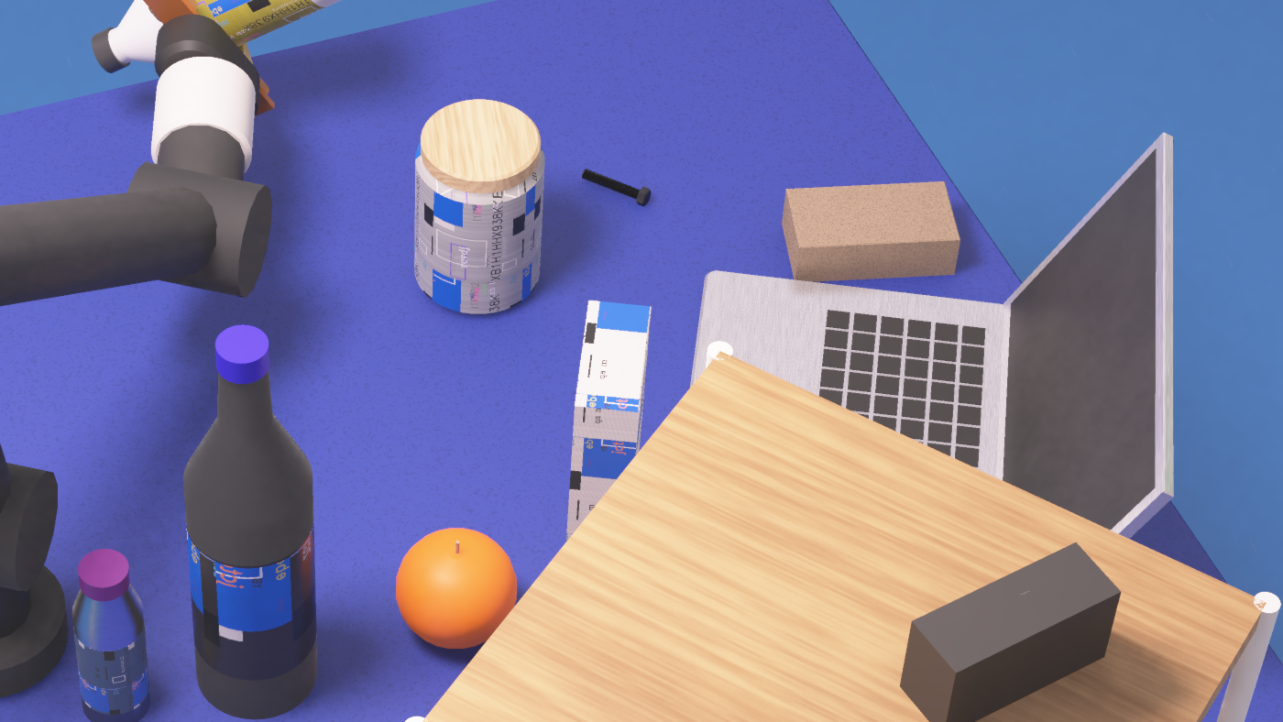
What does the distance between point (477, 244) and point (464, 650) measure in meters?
0.301

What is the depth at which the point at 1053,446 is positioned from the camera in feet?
7.102

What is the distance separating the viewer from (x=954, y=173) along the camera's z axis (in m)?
3.547

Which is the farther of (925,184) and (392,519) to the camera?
(925,184)

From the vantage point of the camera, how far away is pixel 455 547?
2.086m

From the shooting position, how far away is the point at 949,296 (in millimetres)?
2362

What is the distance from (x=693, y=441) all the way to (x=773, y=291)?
912 mm

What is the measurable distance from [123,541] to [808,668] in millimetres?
909

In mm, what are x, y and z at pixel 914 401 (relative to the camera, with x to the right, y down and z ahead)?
(186, 28, 2272)

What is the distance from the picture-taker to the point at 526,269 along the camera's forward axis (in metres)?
2.307

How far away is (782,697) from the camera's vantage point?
1.341m

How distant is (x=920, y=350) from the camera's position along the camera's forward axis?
2.306 m

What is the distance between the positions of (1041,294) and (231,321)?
1.837ft

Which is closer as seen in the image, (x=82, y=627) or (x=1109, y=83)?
(x=82, y=627)

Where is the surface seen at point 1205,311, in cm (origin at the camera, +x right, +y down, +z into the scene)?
(58.1, -5.1, 342.8)

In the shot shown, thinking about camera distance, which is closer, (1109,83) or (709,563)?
(709,563)

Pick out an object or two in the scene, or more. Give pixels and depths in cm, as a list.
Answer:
- jar (478, 206): 223.9 cm
- bolt (619, 187): 240.6 cm

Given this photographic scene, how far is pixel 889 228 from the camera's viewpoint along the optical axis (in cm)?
235.3
